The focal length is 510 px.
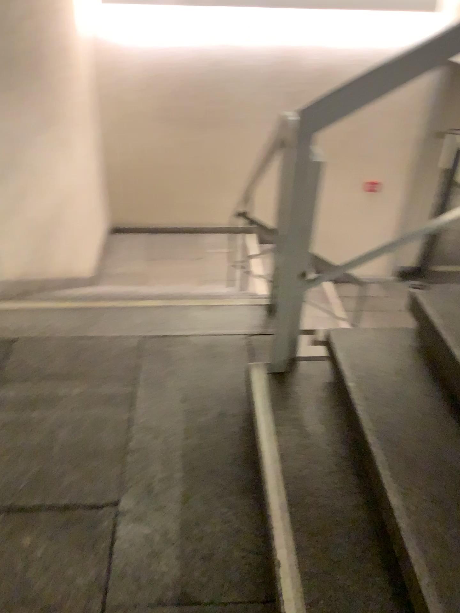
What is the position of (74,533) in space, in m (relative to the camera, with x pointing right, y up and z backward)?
(-0.46, -0.70, -1.52)

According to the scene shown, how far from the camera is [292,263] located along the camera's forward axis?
1698 mm

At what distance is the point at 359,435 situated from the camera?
1.49 m

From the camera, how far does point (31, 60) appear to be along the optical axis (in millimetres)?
3178

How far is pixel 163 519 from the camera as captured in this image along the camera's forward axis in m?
1.56

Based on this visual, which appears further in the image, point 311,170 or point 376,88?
point 311,170

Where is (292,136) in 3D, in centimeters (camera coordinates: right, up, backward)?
(18, 46, -143)

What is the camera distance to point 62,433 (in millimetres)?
1839

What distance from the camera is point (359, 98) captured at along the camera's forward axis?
1363 millimetres

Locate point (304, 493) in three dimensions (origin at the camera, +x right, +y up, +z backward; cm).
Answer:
(22, -56, -146)

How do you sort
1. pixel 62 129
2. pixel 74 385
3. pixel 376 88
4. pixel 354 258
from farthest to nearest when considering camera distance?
pixel 62 129 > pixel 74 385 > pixel 354 258 > pixel 376 88

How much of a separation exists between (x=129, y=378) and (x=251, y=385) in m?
0.57

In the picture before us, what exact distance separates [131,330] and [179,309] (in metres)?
0.28

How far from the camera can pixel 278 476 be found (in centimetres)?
151

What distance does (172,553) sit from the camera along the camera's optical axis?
1.47 meters

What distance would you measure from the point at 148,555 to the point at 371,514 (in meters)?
0.65

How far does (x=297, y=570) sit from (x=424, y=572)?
1.04 ft

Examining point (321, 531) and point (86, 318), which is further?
point (86, 318)

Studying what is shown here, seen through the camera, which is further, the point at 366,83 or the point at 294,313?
the point at 294,313

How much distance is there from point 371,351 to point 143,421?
0.87 meters

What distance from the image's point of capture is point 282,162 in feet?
4.86

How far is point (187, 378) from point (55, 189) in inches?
88.1

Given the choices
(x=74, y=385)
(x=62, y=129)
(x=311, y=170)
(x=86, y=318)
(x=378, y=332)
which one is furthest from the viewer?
(x=62, y=129)
